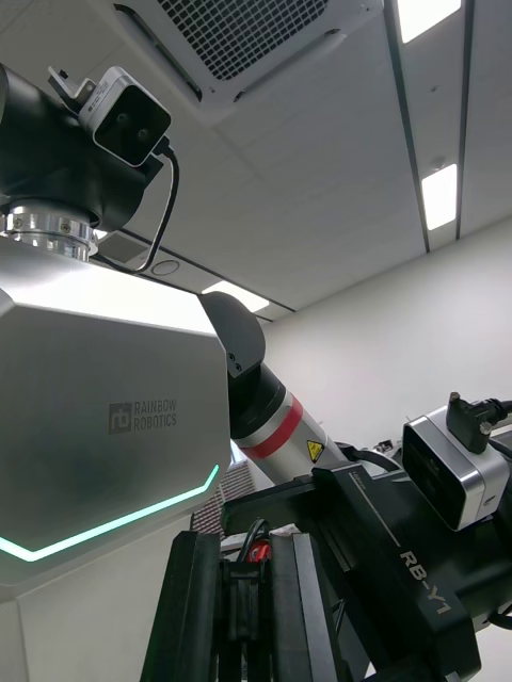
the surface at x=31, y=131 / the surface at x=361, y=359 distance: 5510 millimetres
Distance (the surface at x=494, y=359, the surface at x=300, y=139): 3527 millimetres
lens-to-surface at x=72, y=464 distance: 198 millimetres
